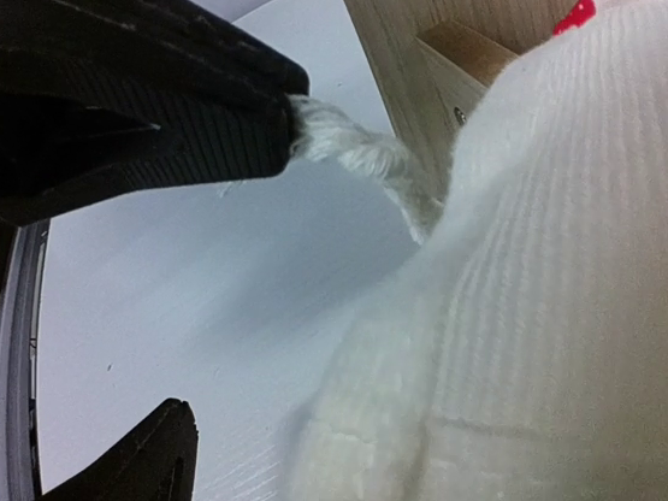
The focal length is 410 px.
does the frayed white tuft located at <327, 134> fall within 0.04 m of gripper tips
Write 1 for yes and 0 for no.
0
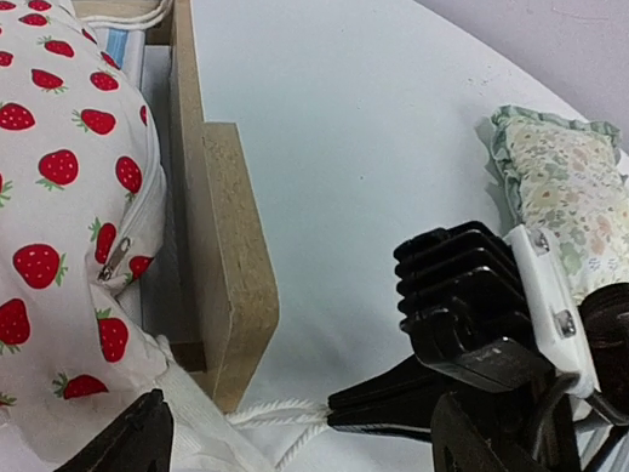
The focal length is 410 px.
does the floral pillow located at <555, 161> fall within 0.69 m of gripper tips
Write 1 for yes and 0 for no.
1
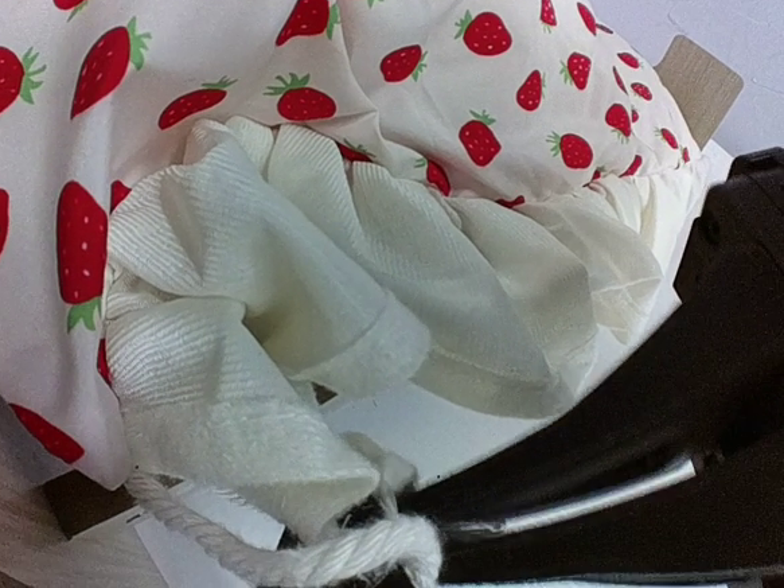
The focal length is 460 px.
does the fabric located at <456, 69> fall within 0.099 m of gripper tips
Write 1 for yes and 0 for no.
0
